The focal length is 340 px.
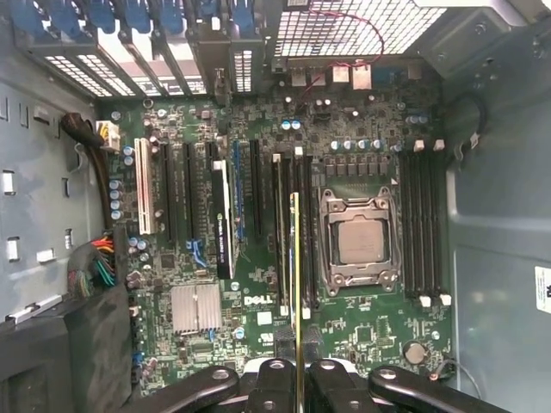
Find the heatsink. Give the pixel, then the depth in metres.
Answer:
[195, 306], 0.312 metres

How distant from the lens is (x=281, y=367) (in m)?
0.117

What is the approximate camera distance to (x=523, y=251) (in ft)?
0.808

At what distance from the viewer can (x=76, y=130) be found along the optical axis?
0.251 metres

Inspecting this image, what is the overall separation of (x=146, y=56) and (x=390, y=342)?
1.072 feet

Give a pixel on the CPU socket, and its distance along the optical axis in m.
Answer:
[360,241], 0.323 m

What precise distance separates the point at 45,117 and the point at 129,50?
2.98 inches

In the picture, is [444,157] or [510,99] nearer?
[510,99]

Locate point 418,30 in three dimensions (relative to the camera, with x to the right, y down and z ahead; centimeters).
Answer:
(10.7, -13.4, 25.0)

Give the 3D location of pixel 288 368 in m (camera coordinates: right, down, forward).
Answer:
(0.005, 0.054, 0.116)

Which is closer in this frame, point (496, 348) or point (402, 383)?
point (402, 383)

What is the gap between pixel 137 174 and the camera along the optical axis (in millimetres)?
300

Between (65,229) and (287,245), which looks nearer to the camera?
(65,229)

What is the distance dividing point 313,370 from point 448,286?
273 millimetres

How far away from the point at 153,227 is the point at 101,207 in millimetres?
51

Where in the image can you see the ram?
(295, 259)

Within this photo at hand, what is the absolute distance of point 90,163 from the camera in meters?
0.292

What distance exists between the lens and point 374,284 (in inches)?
13.10

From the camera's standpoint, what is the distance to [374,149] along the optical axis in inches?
12.86

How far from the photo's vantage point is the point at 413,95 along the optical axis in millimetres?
332
